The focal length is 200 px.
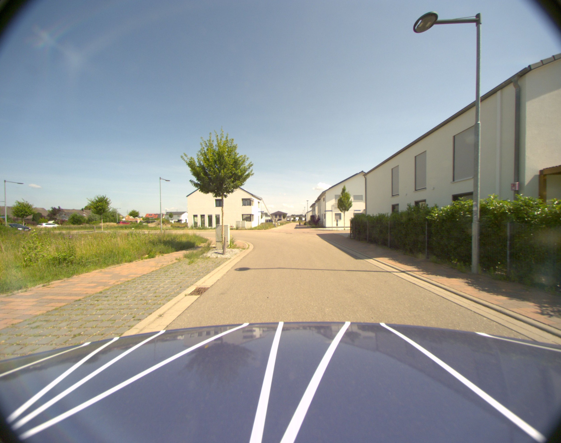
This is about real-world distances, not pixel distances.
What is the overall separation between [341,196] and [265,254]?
21091 millimetres

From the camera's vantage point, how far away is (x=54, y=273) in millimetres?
5508

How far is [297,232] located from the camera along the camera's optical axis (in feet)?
84.9

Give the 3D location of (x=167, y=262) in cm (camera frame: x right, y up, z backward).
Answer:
(-468, -160, -805)

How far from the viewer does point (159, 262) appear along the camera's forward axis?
8.21 meters

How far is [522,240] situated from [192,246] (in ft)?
43.4

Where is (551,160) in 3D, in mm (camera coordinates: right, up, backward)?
(8321, 1936, -6069)

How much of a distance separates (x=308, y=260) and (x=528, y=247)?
592 centimetres

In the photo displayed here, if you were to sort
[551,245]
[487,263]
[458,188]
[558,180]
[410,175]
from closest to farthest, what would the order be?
[551,245] → [487,263] → [558,180] → [458,188] → [410,175]

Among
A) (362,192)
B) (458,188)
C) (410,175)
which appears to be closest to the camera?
(458,188)

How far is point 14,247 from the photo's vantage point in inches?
454

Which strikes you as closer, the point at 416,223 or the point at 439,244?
the point at 439,244

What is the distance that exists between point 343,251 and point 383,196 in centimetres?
860

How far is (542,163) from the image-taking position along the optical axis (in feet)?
20.0

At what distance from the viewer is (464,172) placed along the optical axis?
27.8 ft

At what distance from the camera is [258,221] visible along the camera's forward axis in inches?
1557

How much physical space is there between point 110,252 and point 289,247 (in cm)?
869

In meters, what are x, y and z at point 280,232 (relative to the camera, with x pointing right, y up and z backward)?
(-0.09, -1.15, -26.20)

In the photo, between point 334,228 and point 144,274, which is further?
point 334,228

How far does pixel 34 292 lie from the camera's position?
4699mm

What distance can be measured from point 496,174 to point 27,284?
47.8 ft

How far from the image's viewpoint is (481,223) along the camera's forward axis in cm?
525

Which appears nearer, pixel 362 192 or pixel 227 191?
pixel 227 191
